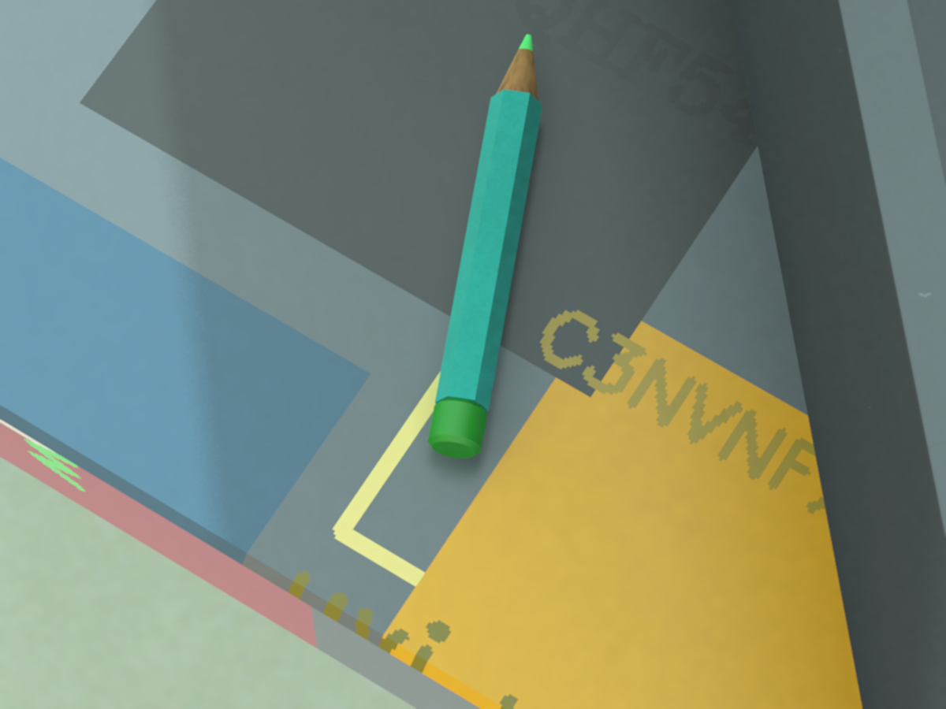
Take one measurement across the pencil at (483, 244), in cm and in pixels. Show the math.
Actual size: about 1.0 cm
Edges: (464, 241), (516, 251)
Size in pixels = sqrt((516 - 464)^2 + (251 - 241)^2) = 53 px
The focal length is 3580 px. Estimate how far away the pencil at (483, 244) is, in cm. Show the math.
Distance from the camera = focal length * actual size / size in pixels = 3580 * 1.0 / 53 = 67.5 cm
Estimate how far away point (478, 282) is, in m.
0.697
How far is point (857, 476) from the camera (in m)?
0.643
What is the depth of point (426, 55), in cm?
72.8
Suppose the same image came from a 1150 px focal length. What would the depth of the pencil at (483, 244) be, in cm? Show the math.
Distance from the camera = focal length * actual size / size in pixels = 1150 * 1.0 / 53 = 21.7 cm
